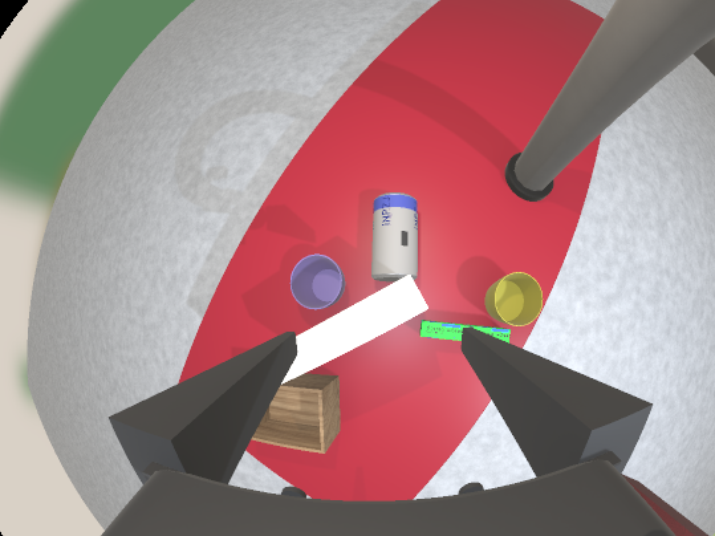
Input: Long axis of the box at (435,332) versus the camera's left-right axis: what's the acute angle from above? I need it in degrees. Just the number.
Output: 7
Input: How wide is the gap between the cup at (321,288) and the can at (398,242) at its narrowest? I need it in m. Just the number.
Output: 0.039
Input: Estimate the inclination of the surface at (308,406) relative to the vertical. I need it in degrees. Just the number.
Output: 90
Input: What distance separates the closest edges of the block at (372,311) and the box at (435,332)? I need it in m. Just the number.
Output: 0.012
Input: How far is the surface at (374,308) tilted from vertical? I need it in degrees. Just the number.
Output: 90
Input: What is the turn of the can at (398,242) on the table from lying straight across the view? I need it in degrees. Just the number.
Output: 88
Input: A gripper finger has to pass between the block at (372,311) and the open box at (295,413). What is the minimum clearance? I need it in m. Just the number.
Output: 0.020
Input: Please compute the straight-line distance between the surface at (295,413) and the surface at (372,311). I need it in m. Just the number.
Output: 0.287
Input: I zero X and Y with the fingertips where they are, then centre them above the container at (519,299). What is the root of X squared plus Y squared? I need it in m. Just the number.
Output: 0.166
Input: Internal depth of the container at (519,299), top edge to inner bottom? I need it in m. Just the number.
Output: 0.062
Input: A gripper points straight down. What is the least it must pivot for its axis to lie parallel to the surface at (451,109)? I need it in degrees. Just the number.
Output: 90
